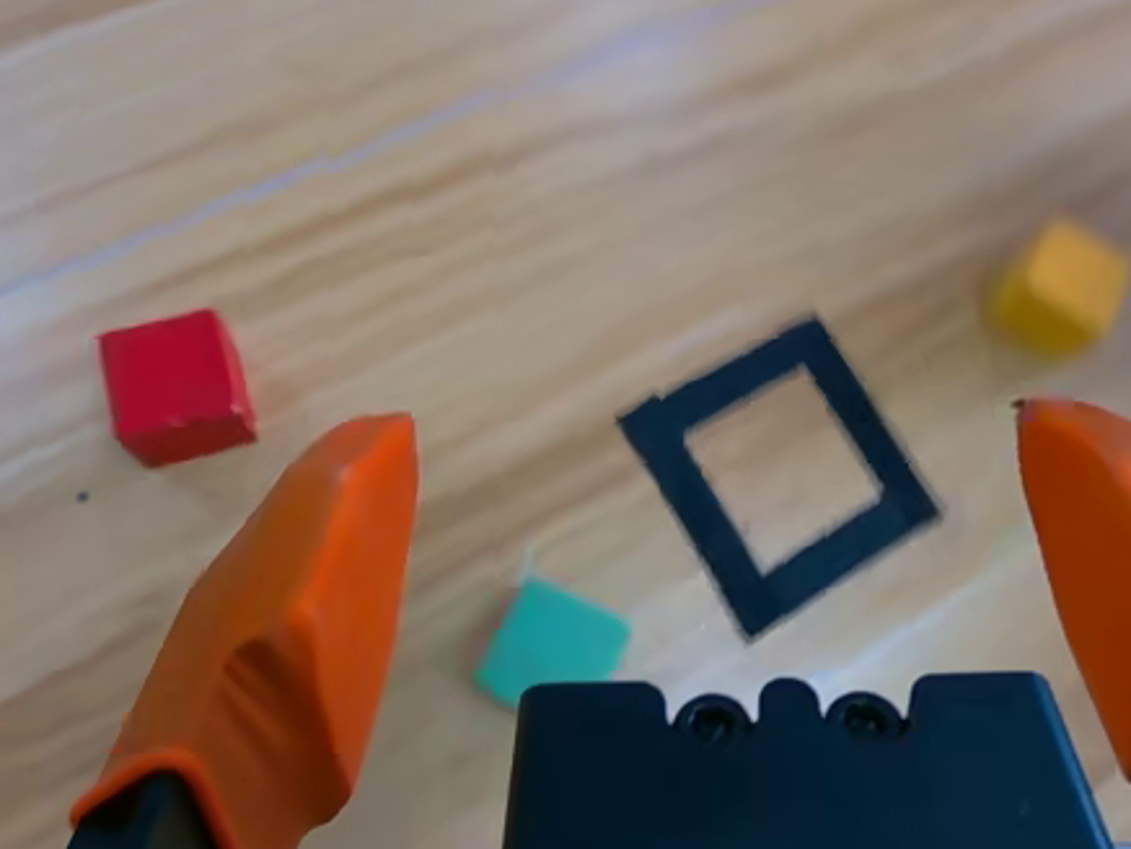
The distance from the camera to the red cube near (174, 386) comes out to 34.7 cm.
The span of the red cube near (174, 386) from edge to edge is 4.4 cm.
